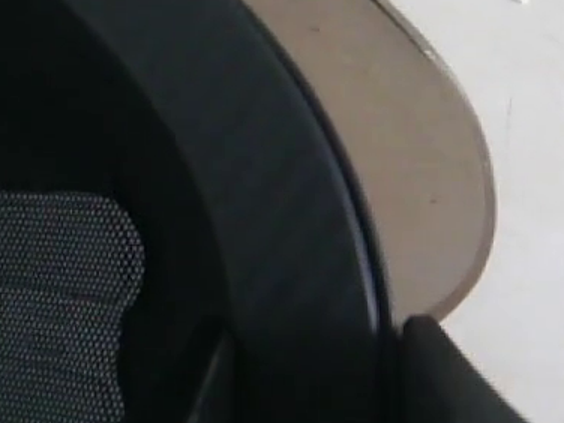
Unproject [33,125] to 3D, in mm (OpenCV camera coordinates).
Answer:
(-65, -23, 196)

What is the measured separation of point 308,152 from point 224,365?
0.03 metres

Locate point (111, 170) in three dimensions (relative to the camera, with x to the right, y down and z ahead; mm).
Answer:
(-44, -11, 193)

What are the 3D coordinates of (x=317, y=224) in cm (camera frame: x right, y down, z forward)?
(0.5, 0.2, 11.0)

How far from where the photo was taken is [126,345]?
0.20m

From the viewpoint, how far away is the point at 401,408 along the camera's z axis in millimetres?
104

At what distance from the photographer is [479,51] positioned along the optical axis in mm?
244

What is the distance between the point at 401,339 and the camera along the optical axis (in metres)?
0.11

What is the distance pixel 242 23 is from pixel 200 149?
0.02 m

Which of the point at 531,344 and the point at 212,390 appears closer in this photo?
the point at 212,390

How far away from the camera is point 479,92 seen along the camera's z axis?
243 mm

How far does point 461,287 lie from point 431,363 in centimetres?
14.6

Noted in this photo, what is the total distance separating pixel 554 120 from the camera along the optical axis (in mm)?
240

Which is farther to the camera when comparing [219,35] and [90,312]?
[90,312]

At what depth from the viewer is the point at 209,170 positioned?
0.11 m

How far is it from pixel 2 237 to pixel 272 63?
122 millimetres

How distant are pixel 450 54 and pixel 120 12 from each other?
6.28 inches

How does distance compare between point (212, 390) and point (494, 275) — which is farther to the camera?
point (494, 275)

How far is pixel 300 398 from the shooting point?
0.11 m

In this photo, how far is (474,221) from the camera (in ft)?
0.79
